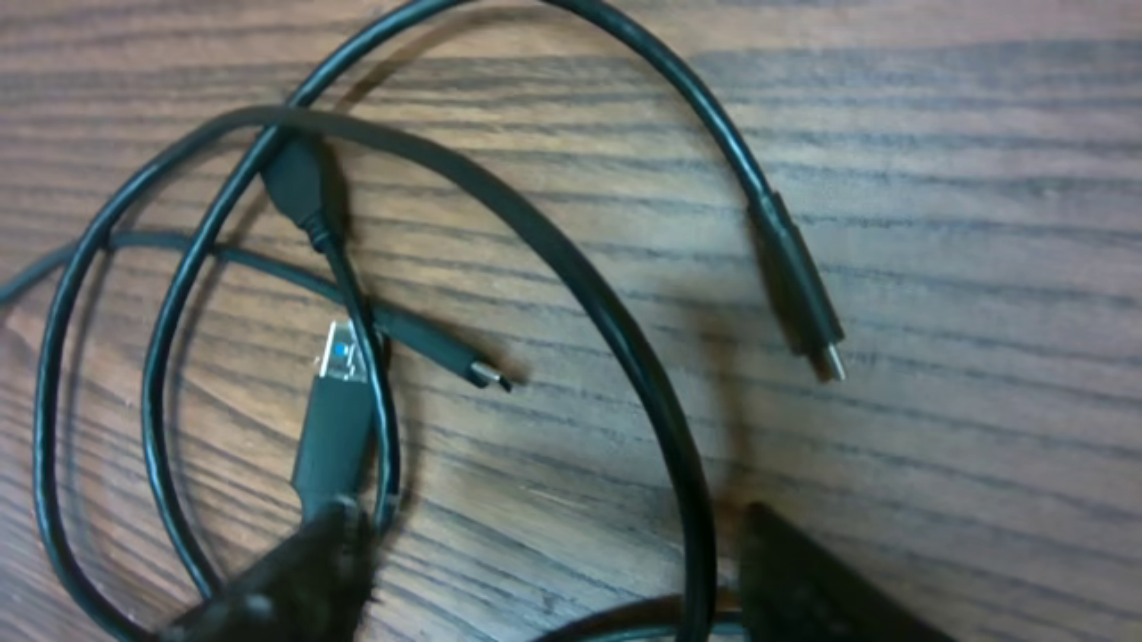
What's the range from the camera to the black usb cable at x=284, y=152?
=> 14.1 cm
